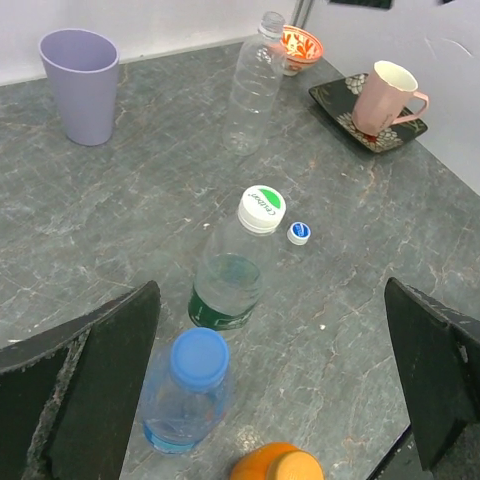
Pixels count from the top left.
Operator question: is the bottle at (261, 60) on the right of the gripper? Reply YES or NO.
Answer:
NO
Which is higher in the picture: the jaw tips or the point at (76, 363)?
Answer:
The jaw tips
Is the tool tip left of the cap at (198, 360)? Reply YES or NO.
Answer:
NO
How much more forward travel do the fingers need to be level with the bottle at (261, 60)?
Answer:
Roughly 41.4cm
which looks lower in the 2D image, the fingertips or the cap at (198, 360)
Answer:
The cap at (198, 360)
